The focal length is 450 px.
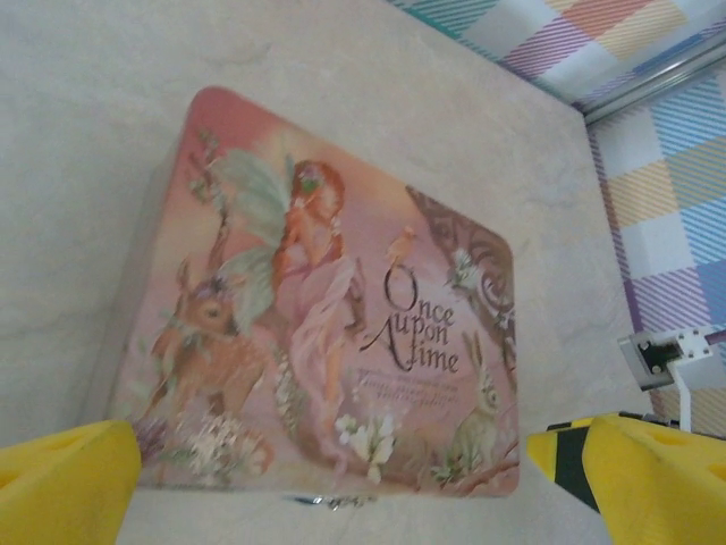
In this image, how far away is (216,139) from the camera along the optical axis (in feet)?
0.679

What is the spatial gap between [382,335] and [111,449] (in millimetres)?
168

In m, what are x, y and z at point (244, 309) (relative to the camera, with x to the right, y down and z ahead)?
(-0.049, 0.015, 0.194)

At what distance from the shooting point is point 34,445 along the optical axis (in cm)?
7.7

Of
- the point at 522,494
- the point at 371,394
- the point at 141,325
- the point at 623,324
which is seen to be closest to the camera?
the point at 141,325

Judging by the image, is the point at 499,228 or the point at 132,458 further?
the point at 499,228

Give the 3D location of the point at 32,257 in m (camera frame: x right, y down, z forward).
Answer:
(-0.165, -0.009, 0.224)

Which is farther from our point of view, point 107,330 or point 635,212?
point 635,212

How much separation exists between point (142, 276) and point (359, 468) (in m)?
0.131

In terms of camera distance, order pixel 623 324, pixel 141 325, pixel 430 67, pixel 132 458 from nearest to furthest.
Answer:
pixel 132 458 < pixel 141 325 < pixel 430 67 < pixel 623 324

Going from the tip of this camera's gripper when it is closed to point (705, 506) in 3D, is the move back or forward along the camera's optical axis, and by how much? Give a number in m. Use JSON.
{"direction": "back", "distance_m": 0.030}

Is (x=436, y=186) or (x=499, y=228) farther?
(x=499, y=228)

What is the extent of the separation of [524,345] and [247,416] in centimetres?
35.8

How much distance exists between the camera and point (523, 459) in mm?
419

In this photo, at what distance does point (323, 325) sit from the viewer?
0.219m

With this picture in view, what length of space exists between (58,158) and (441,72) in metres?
0.400

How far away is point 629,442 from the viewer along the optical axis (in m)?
0.079

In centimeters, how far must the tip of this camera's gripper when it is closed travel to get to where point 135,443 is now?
4.8

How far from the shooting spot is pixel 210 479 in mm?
169

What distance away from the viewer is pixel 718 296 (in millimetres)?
629

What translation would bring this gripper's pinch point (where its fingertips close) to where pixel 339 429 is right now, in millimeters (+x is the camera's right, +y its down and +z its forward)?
(-9, 38, 118)

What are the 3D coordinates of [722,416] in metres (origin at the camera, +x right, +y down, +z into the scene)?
(0.511, 0.199, 0.617)

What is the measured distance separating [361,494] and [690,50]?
775 mm

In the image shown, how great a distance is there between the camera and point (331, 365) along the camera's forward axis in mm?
217

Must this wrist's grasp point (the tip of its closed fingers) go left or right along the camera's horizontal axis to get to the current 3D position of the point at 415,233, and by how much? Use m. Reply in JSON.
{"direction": "right", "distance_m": 0.036}

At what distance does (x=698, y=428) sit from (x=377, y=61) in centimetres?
67.2

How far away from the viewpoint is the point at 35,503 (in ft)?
0.213
